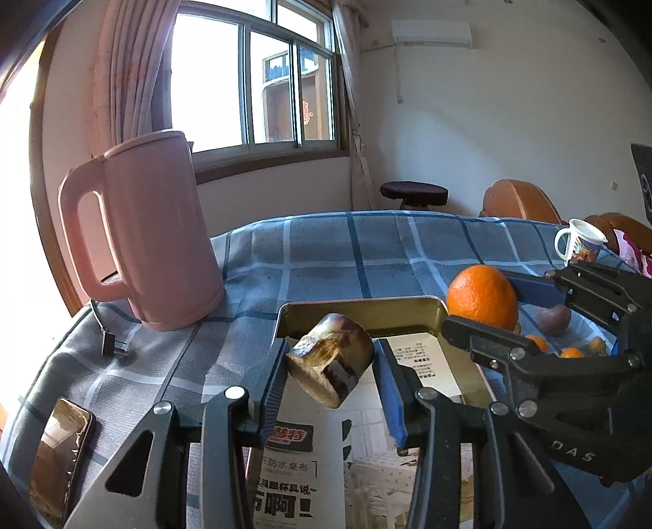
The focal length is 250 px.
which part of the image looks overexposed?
the window areas on the left
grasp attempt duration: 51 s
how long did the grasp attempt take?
51 s
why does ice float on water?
Ice is less dense than liquid water because its molecules spread out as it freezes.
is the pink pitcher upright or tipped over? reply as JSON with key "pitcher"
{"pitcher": "upright"}
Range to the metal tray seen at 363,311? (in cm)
around 22.8 centimetres
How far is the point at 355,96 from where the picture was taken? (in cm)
around 184.2 centimetres
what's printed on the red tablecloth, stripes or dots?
it's blue-grey, not red, with plaid stripes
